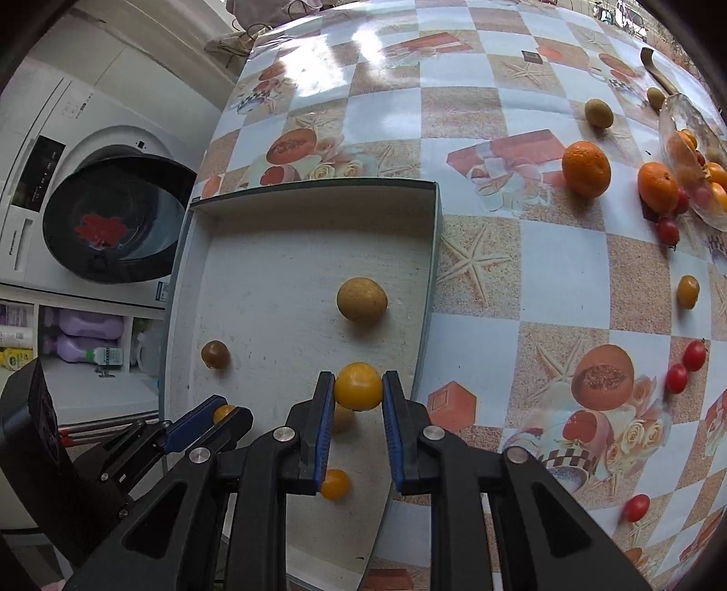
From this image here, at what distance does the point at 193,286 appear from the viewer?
0.22 meters

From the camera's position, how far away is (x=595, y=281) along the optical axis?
0.410 ft

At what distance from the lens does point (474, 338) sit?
151 millimetres

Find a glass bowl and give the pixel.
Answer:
[681, 150]

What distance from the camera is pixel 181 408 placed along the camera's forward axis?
218 mm

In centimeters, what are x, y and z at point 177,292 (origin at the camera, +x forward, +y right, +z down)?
(20.9, -15.7, -1.6)

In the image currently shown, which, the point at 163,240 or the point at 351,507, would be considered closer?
the point at 351,507

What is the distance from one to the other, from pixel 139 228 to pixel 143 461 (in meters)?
0.87

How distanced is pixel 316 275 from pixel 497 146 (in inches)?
6.28

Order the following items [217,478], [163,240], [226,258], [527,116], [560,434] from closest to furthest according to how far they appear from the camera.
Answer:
[217,478] → [560,434] → [527,116] → [226,258] → [163,240]

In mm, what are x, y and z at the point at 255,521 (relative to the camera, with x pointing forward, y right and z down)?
(43, -21, 44)

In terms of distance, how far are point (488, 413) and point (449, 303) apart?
0.229ft

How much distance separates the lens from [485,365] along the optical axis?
0.482 feet

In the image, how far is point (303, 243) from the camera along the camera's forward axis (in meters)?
0.19

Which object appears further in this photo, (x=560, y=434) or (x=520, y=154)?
(x=520, y=154)

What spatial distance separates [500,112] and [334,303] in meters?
0.20

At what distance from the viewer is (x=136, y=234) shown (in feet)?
2.18

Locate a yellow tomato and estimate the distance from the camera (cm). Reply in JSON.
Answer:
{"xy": [358, 385], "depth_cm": 10.5}

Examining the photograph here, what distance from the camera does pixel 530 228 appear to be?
0.471 feet
